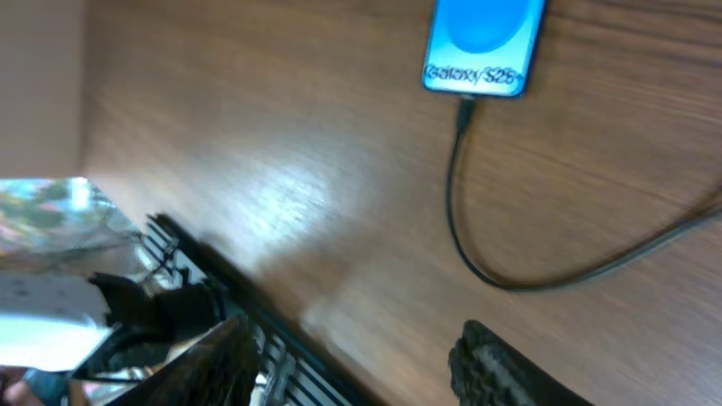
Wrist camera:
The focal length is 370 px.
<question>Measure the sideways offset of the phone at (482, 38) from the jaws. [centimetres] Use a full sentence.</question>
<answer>The left-right offset of the phone at (482, 38) with respect to the end effector is 8.3 centimetres right.</answer>
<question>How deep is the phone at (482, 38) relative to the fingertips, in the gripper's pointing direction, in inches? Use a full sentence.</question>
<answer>In the pointing direction, the distance still to close between the jaws and the phone at (482, 38) is 7.8 inches.</answer>
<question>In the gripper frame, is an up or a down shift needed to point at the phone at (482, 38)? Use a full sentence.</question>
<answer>In the tool frame, the vertical direction toward the phone at (482, 38) is up.</answer>
